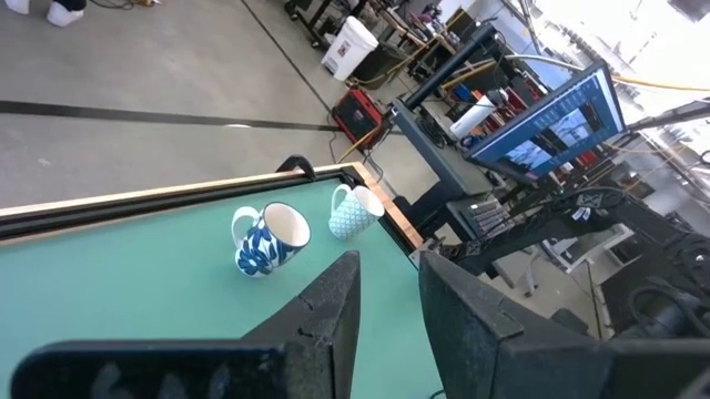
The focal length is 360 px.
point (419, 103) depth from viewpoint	137 centimetres
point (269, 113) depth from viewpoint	267 centimetres
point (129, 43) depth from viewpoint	212 centimetres
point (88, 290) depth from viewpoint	41 centimetres
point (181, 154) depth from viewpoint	183 centimetres
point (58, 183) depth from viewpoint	133 centimetres
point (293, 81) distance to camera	333 centimetres
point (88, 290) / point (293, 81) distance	318 centimetres
